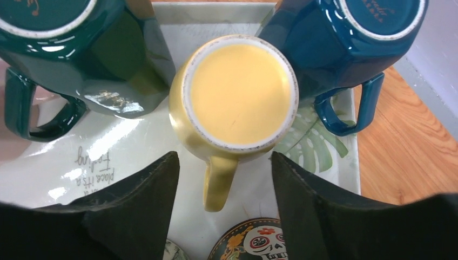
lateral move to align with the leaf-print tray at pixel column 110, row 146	9.4 cm left
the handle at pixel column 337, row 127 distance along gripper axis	5.1 cm
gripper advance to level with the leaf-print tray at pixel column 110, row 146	3.3 cm
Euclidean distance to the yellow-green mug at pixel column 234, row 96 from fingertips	5.5 cm
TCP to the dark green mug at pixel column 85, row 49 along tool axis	0.6 cm
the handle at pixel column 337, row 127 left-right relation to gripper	Right
